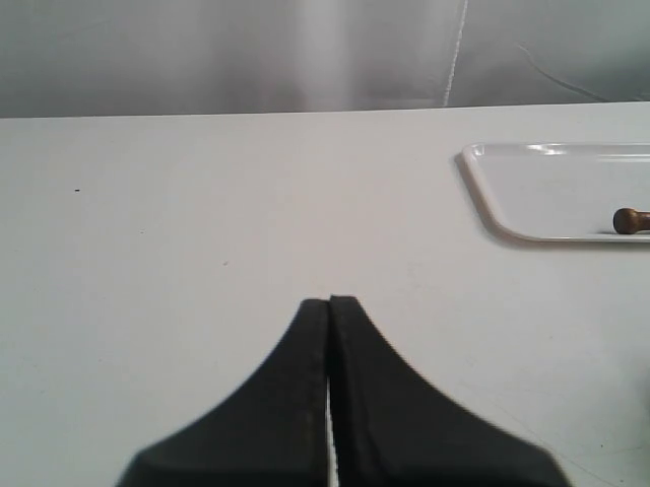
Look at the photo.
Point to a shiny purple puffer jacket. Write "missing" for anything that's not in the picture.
missing
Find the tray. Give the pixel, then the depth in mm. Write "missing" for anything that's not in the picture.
548,188, 491 mm
